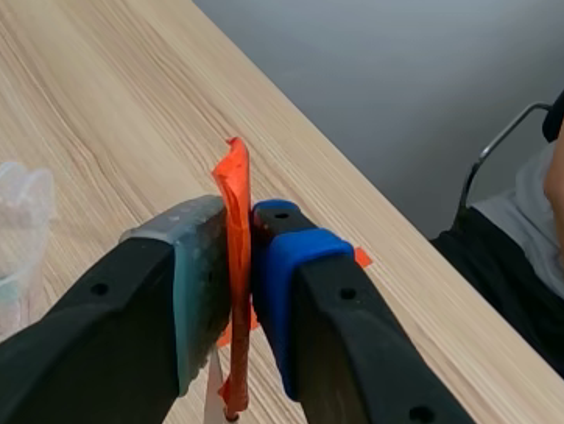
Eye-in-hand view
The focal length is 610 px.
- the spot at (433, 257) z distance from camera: 21.9 in
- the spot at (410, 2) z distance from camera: 35.2 in
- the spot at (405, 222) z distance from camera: 22.8 in
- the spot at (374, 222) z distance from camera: 22.4 in
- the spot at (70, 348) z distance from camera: 2.9 in
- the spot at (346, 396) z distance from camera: 2.9 in
